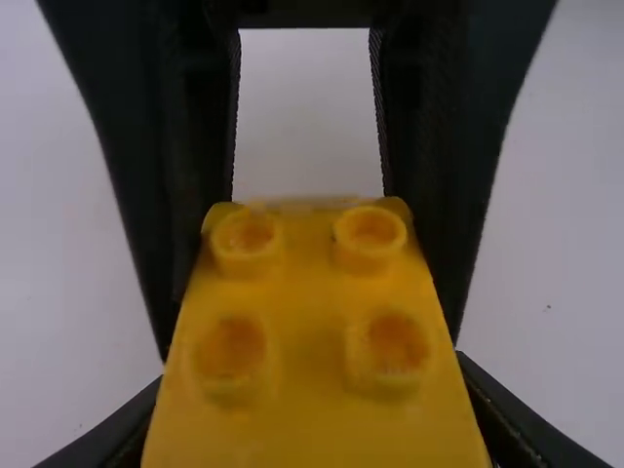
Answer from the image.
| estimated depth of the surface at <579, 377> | 4.1 inches |
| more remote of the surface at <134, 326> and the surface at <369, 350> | the surface at <134, 326> |
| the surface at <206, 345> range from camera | 2.0 inches |
